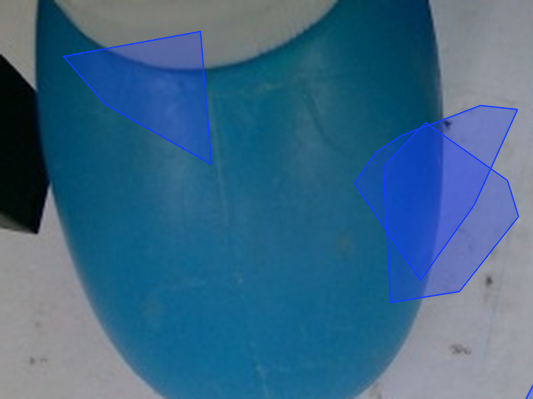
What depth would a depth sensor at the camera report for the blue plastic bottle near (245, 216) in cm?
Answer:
5.4 centimetres.
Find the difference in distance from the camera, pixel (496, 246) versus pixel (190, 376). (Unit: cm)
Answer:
14.6 centimetres.
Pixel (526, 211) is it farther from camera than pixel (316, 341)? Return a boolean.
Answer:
True
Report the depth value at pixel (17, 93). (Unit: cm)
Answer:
9.7 centimetres.
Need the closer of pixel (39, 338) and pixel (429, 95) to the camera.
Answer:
Pixel (429, 95).
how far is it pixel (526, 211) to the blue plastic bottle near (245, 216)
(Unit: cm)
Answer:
19.7 centimetres.
